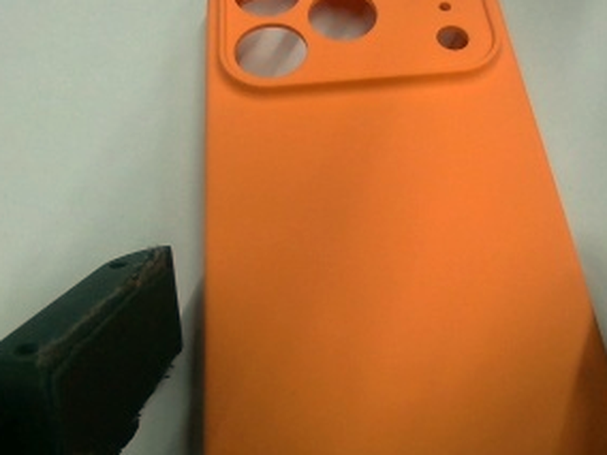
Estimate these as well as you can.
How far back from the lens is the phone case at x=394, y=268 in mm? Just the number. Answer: 89
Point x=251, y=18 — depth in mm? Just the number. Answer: 116
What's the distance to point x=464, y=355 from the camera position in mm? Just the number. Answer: 82
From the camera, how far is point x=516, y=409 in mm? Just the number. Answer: 77
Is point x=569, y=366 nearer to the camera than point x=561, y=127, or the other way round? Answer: point x=569, y=366
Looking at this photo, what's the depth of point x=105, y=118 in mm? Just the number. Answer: 125
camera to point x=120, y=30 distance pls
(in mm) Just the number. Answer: 136
